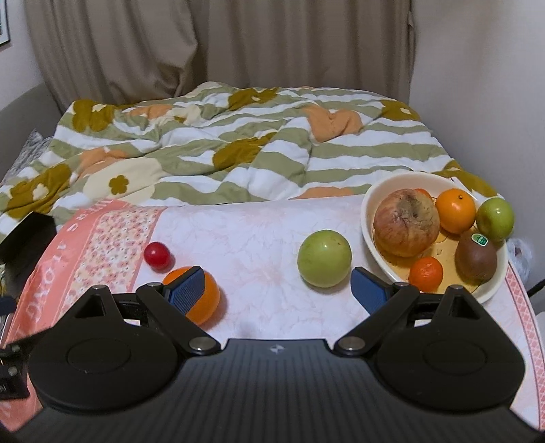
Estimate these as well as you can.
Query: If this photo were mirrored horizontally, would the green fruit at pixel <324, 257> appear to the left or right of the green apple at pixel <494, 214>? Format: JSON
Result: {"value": "right"}
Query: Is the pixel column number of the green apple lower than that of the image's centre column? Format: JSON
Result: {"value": "no"}
